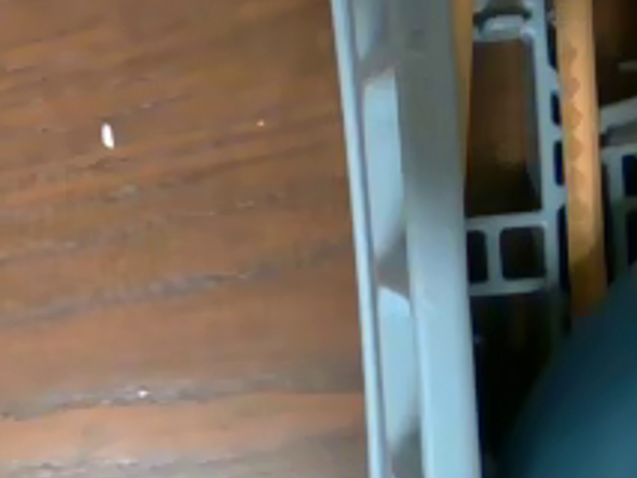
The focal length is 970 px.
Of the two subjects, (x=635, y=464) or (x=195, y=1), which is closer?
(x=635, y=464)

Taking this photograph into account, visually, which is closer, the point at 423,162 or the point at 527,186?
the point at 423,162

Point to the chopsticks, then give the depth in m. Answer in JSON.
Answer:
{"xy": [572, 7], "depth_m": 0.231}

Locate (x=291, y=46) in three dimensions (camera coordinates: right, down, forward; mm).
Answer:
(-8, -49, 256)

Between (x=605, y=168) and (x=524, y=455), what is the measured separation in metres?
0.074

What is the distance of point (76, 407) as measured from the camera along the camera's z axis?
0.845ft

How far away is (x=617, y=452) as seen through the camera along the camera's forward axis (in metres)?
0.178

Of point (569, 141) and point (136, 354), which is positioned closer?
point (569, 141)

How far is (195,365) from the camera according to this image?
0.258 meters

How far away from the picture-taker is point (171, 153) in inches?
10.10

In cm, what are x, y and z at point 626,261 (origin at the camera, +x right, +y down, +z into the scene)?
(7.0, 0.6, 23.7)

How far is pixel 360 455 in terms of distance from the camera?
10.20 inches

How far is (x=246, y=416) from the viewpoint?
0.848 ft

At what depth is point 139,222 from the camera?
0.842ft

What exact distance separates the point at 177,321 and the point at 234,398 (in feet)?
0.085

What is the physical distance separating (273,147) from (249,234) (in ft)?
0.076

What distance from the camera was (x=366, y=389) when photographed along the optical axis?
258 millimetres
